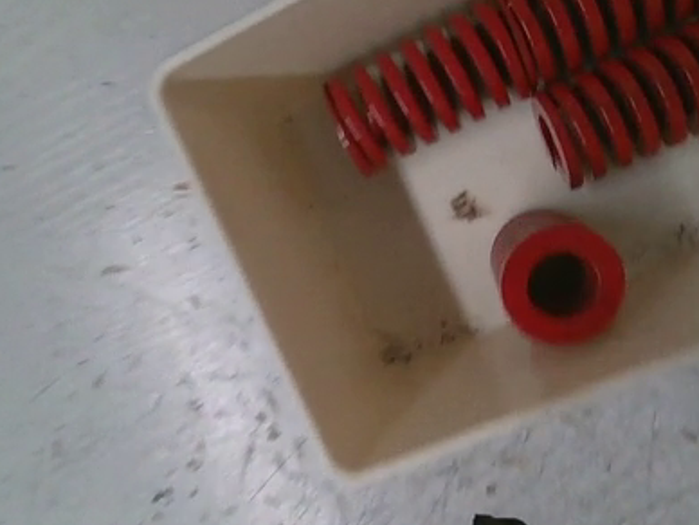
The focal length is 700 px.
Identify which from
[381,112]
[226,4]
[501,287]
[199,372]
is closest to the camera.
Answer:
[501,287]

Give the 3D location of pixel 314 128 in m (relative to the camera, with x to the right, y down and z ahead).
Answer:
(-0.011, -0.041, 0.223)

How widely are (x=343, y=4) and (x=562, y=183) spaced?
9.0 centimetres

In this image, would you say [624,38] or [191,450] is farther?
[191,450]

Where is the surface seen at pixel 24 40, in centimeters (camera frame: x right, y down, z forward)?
(-10.7, -7.3, 23.4)

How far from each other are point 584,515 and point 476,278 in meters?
0.09

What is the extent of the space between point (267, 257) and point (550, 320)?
7.2 cm

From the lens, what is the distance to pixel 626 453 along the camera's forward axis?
0.22 metres

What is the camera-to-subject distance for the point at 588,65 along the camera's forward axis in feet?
0.64

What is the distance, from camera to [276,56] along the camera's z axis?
0.586 feet

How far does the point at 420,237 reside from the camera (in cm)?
22.3

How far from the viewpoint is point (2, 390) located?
25.5 cm

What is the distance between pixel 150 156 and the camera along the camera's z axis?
0.23 meters

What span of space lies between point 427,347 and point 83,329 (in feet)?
0.40

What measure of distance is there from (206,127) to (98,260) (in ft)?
0.32

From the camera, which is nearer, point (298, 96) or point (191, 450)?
point (298, 96)

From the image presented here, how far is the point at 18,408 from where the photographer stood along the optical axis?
0.834 ft

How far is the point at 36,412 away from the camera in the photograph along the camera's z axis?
25.3 cm

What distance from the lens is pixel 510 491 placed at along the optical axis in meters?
0.23

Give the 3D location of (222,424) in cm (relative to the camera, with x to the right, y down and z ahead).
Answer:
(-4.5, 5.8, 24.4)

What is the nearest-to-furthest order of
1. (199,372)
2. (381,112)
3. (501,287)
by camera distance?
(501,287) < (381,112) < (199,372)

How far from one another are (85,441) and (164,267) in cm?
7.4

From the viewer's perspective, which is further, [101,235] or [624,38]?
[101,235]
